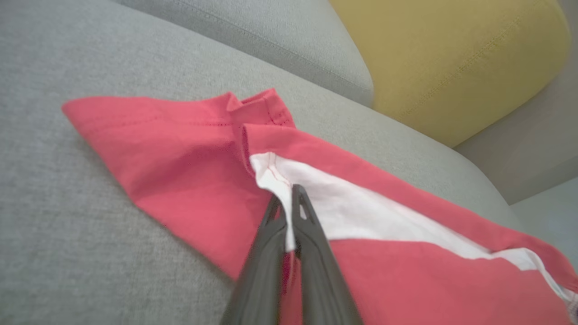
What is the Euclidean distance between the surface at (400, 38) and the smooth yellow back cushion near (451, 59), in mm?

roughly 160 millimeters

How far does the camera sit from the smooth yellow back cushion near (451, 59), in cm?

About 45.3 centimeters from the camera.

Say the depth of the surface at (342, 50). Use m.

Depth: 0.490 meters.

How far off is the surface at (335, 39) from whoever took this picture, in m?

About 0.507 meters.

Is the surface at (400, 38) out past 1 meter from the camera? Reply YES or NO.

NO

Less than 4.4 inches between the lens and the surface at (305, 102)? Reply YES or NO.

NO

